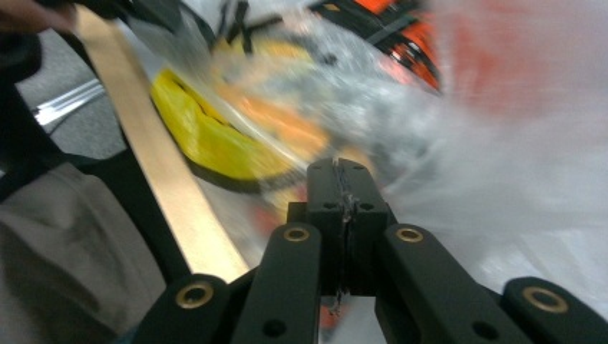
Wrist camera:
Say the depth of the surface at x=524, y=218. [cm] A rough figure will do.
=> Around 17cm.
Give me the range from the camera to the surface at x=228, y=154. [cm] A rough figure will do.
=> Around 19cm.
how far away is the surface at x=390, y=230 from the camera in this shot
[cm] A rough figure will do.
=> Around 8cm.
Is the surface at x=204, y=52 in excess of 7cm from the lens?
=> Yes.
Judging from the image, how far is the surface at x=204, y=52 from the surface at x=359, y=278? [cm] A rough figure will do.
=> Around 13cm.
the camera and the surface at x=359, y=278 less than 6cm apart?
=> No.
